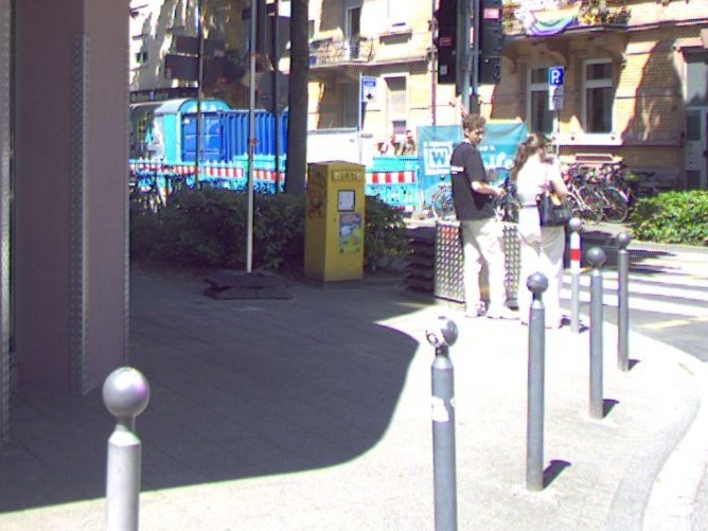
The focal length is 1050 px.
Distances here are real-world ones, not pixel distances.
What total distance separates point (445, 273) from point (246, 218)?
2.41m

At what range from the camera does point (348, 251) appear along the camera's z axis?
11.2 m

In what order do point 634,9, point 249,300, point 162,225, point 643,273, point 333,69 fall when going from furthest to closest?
point 333,69 > point 634,9 > point 643,273 > point 162,225 > point 249,300

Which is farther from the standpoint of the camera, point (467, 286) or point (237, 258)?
point (237, 258)

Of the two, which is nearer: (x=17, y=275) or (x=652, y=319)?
(x=17, y=275)

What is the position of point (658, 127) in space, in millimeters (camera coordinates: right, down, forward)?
(7192, -3302, 27163)

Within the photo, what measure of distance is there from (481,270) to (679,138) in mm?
18365

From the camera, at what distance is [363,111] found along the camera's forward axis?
31.4 meters

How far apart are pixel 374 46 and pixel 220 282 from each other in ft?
86.7

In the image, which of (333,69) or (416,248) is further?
(333,69)

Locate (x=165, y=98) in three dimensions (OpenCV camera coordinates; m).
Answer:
(-6.64, -5.68, 36.62)

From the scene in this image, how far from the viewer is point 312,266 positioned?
11.0 metres

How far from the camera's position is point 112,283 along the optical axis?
32.7ft

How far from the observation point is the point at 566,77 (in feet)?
96.8

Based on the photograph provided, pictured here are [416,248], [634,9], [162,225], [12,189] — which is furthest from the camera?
[634,9]

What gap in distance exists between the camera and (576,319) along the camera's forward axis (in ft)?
32.6

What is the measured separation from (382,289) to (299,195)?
1256mm

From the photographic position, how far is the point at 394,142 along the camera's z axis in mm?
32383

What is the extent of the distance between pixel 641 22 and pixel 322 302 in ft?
65.4

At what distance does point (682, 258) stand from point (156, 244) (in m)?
7.42

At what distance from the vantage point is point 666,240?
18.6 m

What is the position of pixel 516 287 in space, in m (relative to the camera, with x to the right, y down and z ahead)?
(1.34, 0.16, 9.56)

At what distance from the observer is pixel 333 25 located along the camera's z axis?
121ft
